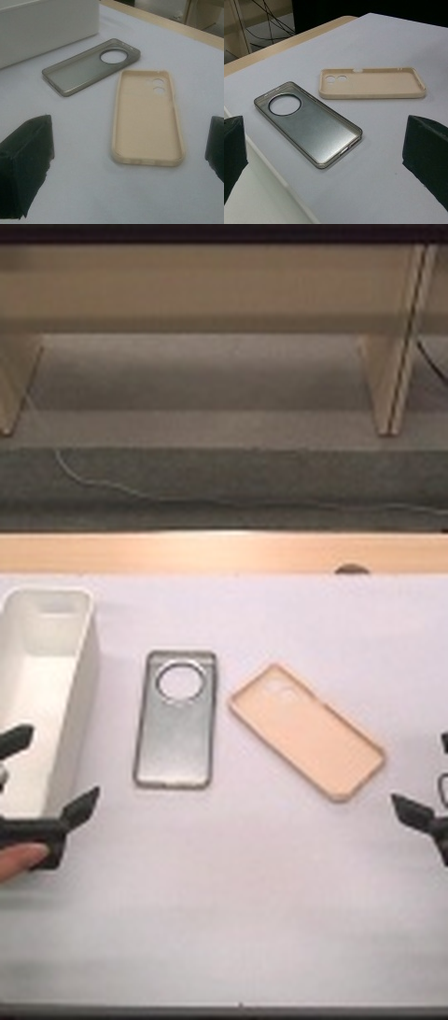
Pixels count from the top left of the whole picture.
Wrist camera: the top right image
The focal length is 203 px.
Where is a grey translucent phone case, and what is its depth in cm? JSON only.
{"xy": [307, 124], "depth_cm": 29.6}
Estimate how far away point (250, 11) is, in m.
1.594
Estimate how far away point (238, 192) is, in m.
0.222
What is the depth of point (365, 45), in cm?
47.4
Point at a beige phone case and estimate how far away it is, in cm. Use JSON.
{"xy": [371, 83], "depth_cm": 36.0}
